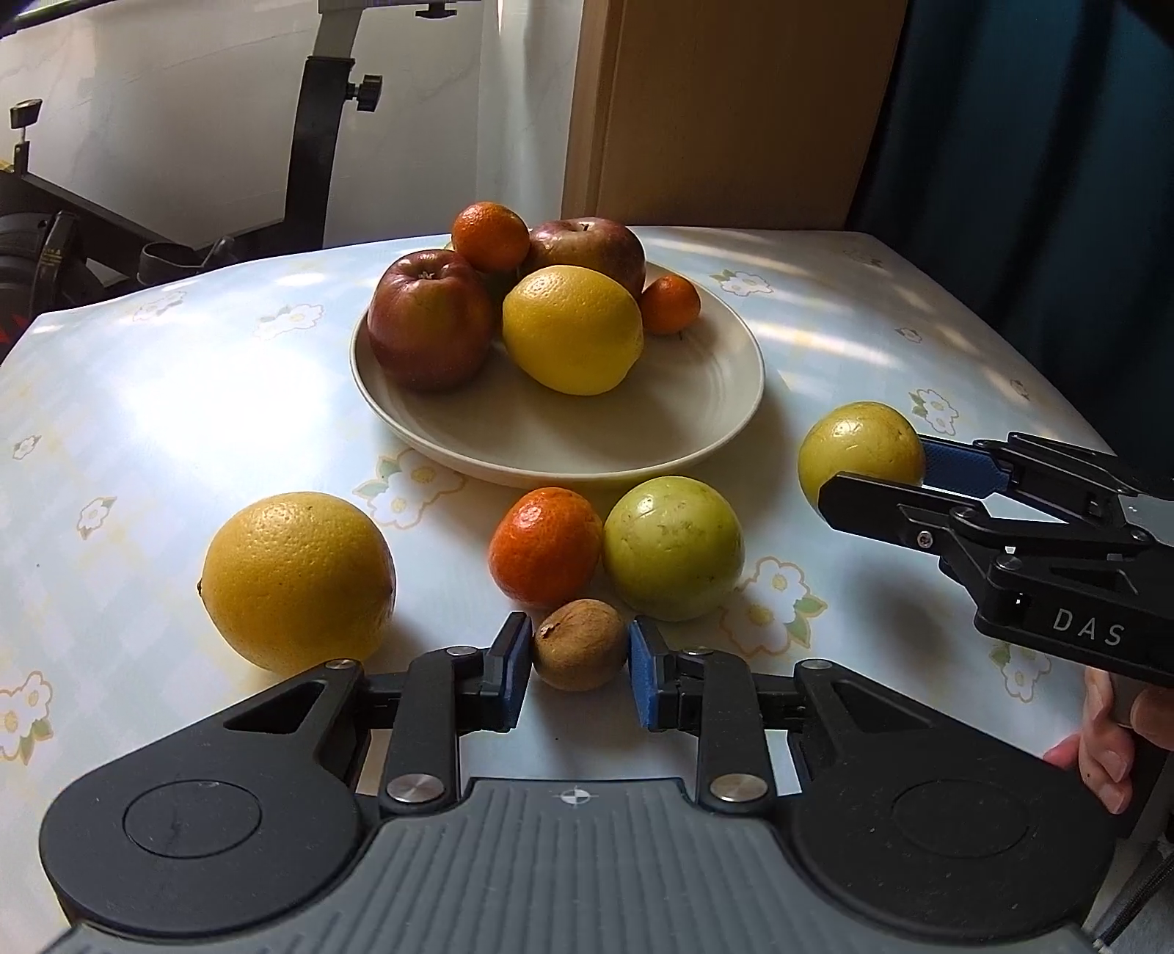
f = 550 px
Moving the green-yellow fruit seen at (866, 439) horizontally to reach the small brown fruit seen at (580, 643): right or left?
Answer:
Left
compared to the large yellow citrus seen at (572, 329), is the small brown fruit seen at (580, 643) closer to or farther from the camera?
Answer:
Closer
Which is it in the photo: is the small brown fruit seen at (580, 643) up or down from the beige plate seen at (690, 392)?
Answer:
Down
